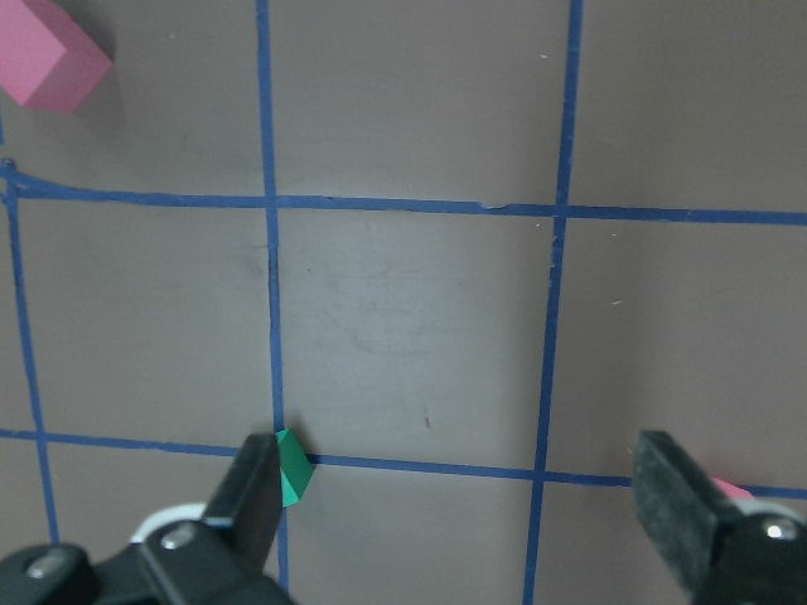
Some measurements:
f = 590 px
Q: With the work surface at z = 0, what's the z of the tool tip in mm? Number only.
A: 343
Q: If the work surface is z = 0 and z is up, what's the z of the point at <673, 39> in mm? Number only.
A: 0
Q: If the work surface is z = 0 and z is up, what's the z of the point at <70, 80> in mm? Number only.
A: 31
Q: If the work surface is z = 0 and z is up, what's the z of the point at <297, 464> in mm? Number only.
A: 22
